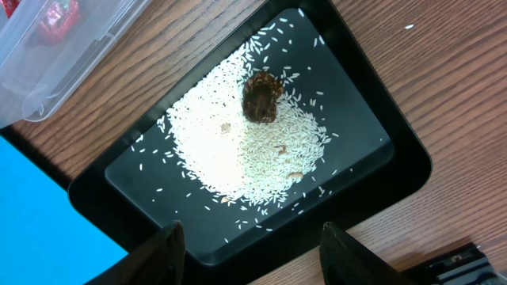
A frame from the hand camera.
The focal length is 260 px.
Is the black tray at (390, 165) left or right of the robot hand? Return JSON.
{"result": "right"}
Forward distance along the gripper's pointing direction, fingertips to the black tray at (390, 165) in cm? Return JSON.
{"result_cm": 13.7}
